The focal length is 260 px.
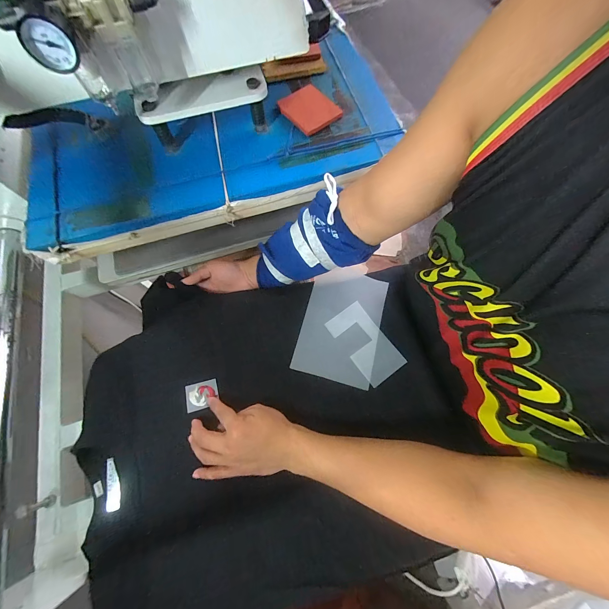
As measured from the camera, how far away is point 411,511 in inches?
10.64

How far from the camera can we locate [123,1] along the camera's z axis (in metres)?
0.251

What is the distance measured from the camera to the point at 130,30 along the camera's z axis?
0.265 m

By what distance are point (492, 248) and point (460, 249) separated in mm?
37

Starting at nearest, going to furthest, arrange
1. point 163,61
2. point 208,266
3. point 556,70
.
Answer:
1. point 556,70
2. point 163,61
3. point 208,266

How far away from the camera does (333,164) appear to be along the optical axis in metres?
0.422

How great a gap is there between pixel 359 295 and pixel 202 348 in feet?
0.948

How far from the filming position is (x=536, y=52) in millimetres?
167

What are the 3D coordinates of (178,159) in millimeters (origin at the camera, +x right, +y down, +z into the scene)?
(-205, -235, 429)

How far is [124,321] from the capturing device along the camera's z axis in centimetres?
105.0

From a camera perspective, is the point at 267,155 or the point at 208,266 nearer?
the point at 267,155

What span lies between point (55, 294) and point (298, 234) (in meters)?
0.611

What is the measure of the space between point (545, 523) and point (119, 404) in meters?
0.533

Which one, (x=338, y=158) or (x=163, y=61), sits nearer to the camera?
(x=163, y=61)

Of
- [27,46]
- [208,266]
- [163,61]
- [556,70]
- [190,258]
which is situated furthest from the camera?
[190,258]

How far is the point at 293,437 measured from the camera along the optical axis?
0.347 metres

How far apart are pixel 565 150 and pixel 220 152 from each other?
42.2cm

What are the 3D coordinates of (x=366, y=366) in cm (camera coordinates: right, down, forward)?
(10.1, 10.0, 42.9)

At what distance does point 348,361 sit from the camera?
16.98 inches

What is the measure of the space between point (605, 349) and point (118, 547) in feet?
1.857

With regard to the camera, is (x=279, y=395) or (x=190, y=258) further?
(x=190, y=258)

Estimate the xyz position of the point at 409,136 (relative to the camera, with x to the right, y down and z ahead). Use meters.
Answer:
(0.107, -0.171, 0.269)

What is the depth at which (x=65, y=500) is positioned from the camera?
0.480 metres
